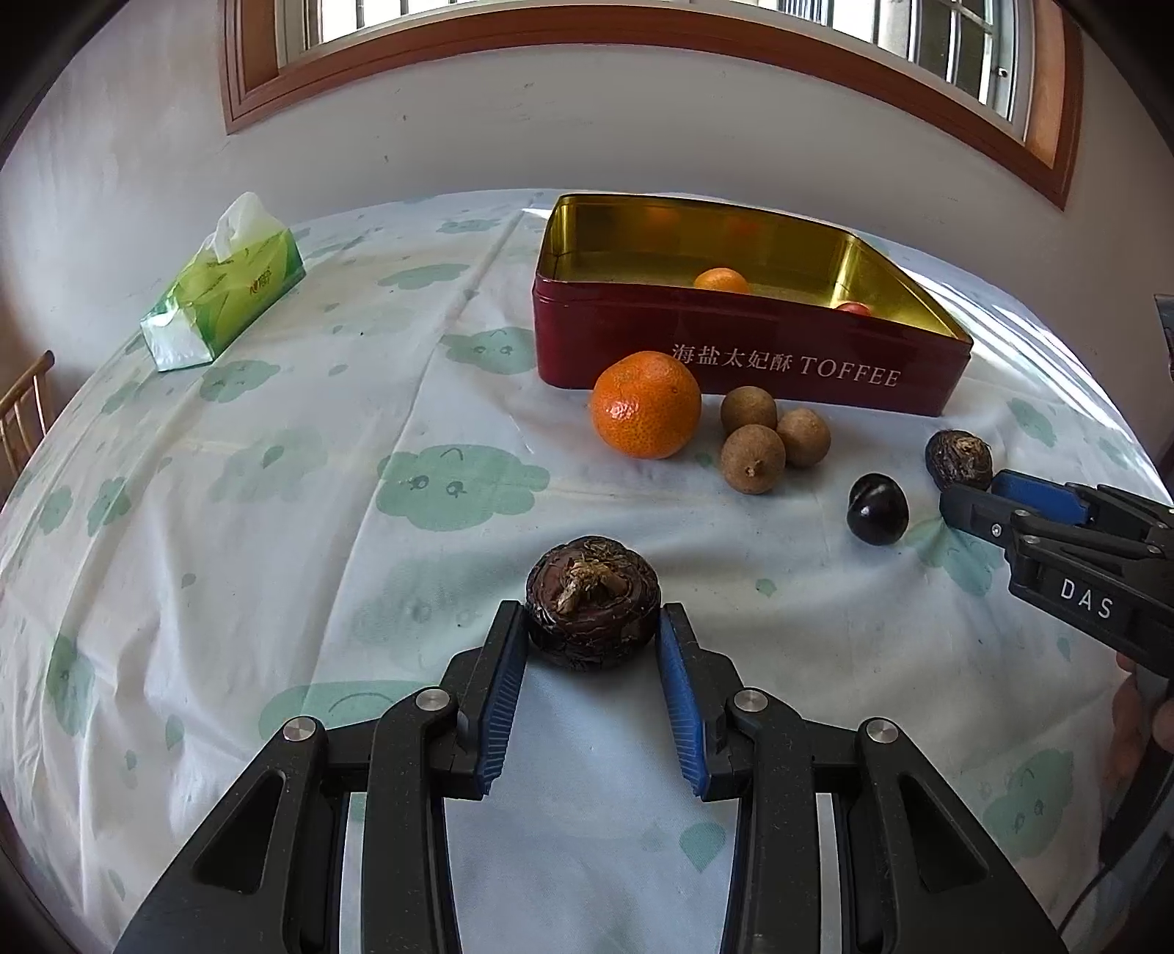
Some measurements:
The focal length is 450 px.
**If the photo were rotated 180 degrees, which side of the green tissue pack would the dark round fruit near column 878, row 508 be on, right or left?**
left

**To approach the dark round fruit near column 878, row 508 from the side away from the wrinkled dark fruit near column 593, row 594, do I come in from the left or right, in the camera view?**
right

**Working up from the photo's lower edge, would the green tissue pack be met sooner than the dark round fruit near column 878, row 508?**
no

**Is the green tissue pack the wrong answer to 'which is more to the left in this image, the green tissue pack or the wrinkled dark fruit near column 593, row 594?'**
no

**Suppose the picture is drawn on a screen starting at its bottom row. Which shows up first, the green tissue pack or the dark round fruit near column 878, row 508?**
the dark round fruit

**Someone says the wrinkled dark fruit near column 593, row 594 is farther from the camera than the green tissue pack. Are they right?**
no

